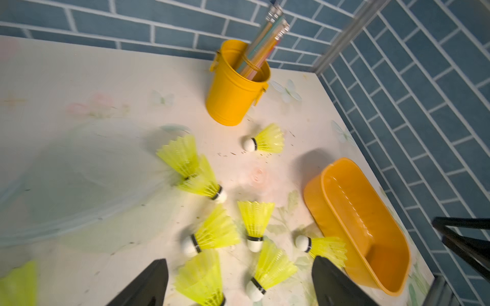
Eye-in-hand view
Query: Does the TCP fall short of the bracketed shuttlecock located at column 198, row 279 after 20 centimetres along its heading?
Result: Nope
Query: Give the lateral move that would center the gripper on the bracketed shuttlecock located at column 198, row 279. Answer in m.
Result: 0.053 left
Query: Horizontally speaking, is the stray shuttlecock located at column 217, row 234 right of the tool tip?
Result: Nope
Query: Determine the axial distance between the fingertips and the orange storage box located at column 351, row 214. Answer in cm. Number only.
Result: 27.1
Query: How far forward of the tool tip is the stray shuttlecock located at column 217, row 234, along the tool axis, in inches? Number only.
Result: 4.4
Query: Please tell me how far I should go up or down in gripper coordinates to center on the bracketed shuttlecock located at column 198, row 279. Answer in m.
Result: 0.133 down
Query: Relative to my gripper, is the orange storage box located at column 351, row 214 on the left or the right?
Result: right
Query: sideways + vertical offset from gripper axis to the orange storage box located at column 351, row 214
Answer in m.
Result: 0.283 right; 0.219 down
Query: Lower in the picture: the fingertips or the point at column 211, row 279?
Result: The point at column 211, row 279
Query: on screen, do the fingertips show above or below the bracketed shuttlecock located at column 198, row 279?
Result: Above
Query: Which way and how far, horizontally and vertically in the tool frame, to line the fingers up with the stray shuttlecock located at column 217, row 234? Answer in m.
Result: 0.032 left; 0.107 down
